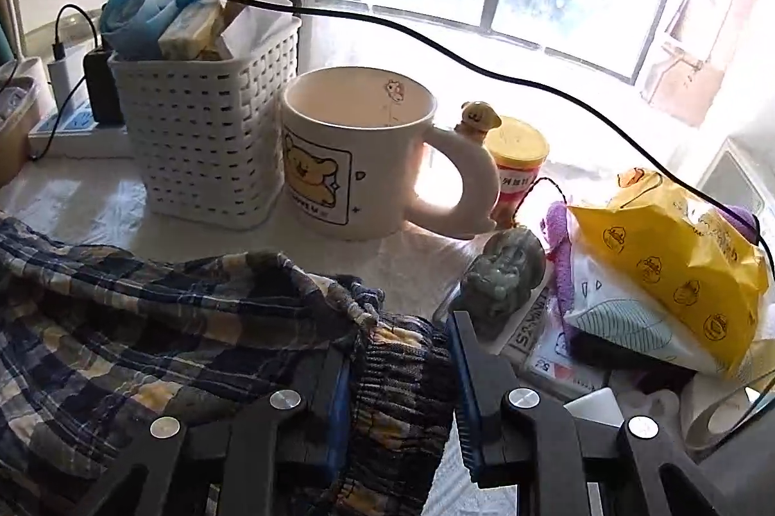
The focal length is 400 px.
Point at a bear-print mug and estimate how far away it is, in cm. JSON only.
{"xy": [357, 157], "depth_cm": 20.8}
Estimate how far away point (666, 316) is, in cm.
18.2
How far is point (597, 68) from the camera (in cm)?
162.8
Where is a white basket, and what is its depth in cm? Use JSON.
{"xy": [209, 131], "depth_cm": 19.4}
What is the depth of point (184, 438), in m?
0.06
